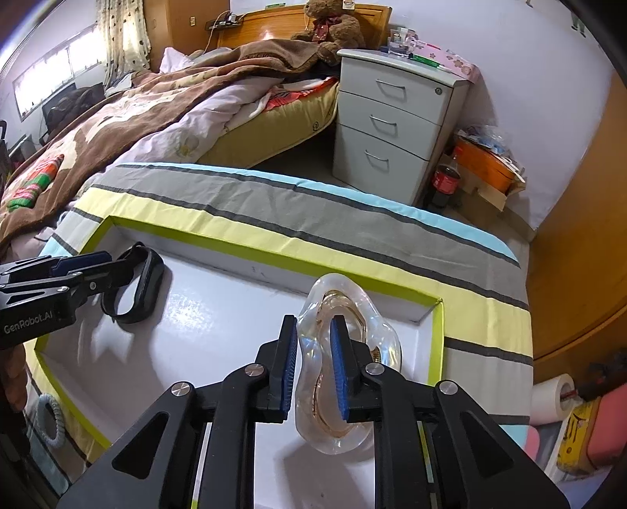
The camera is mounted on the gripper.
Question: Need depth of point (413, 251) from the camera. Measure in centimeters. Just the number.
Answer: 18.5

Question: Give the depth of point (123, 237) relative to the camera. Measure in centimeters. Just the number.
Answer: 17.7

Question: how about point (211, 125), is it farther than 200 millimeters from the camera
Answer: yes

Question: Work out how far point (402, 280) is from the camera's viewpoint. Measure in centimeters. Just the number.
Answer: 17.1

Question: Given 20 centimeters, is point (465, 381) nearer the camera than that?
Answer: yes

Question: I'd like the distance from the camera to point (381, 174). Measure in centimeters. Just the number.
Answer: 86.3

